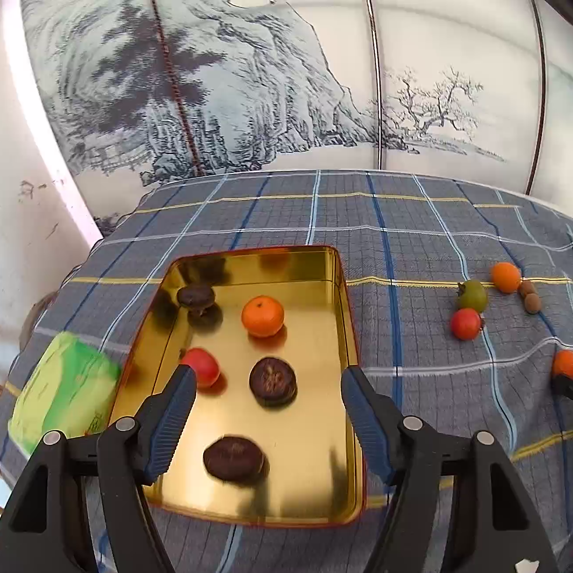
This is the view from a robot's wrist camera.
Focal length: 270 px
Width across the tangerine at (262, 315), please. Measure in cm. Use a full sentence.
In reality, the tangerine at (262, 315) is 3.9 centimeters wide.
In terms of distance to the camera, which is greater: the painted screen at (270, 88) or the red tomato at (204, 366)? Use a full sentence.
Between the painted screen at (270, 88) and the red tomato at (204, 366), the object deeper in the scene is the painted screen.
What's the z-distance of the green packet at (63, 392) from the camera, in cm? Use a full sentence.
The green packet at (63, 392) has a depth from the camera of 17.3 centimeters.
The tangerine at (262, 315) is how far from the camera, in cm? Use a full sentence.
Relative to the camera, the tangerine at (262, 315) sits at a depth of 23.9 centimeters.
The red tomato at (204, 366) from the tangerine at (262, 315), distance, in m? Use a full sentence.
The red tomato at (204, 366) and the tangerine at (262, 315) are 0.067 meters apart.
